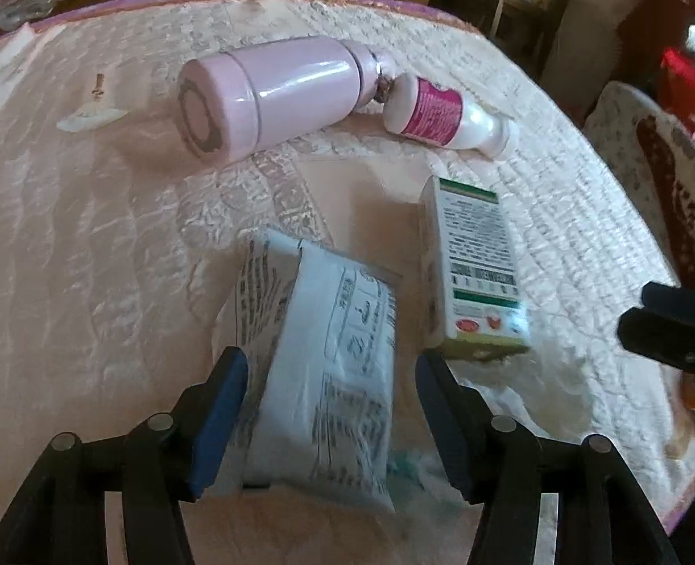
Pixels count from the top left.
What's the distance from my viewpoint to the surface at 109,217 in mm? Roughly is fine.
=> 167 mm
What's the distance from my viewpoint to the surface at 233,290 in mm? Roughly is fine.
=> 160 mm
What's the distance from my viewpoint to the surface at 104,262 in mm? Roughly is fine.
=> 154 mm
